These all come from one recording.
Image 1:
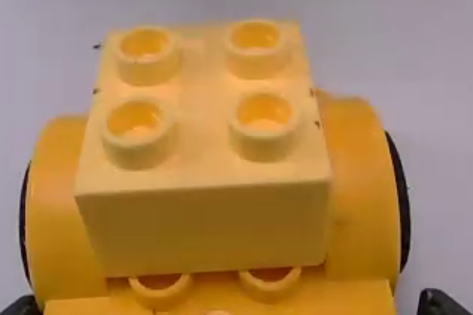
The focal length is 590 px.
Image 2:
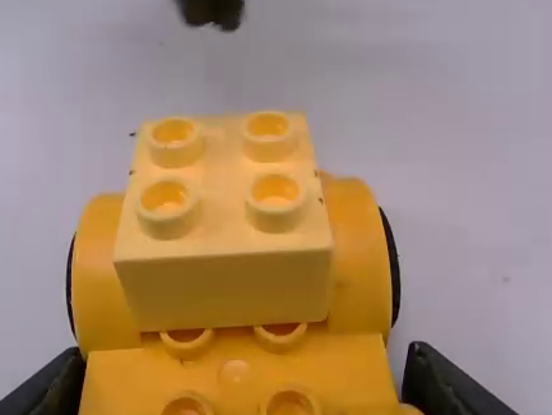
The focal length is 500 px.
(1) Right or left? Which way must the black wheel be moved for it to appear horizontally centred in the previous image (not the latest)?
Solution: left
